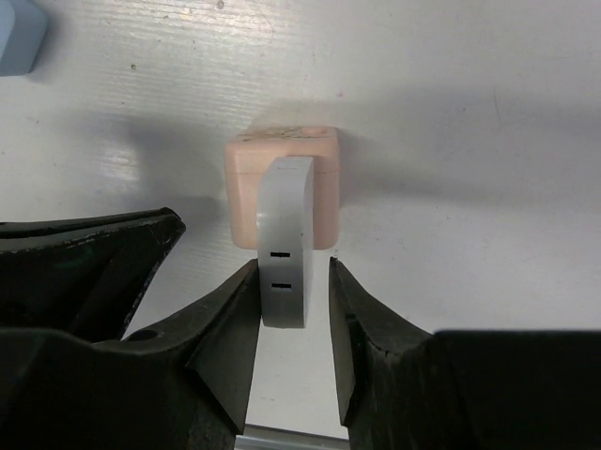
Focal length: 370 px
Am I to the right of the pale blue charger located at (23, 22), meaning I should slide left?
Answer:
yes
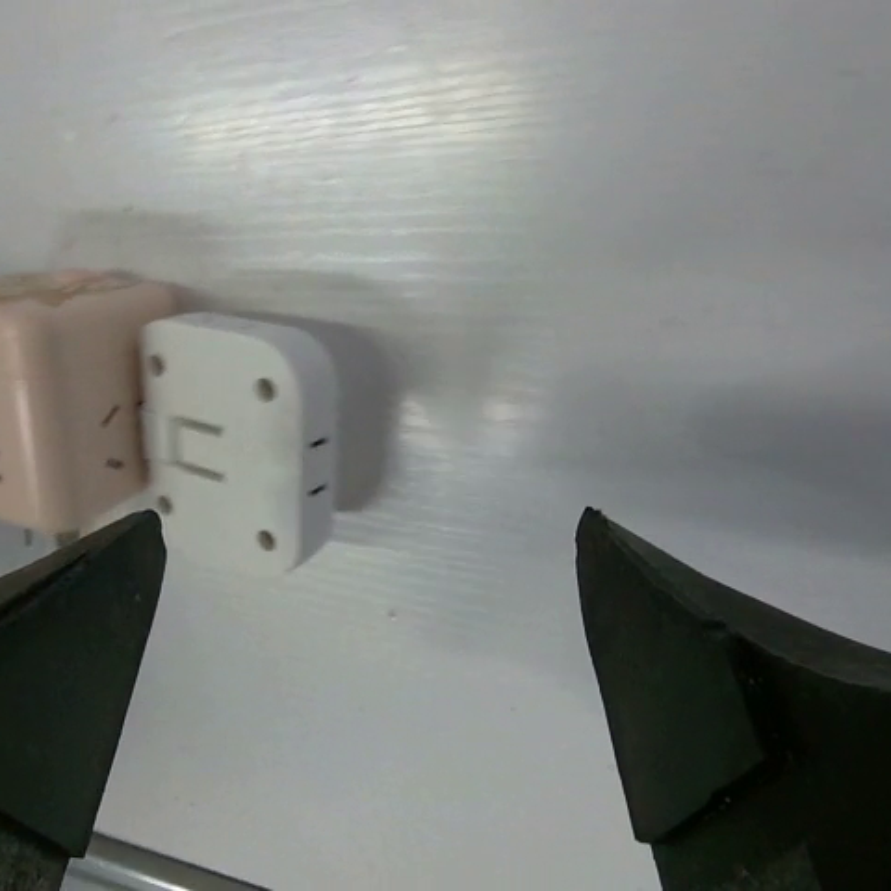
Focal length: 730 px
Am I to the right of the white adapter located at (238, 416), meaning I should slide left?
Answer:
yes
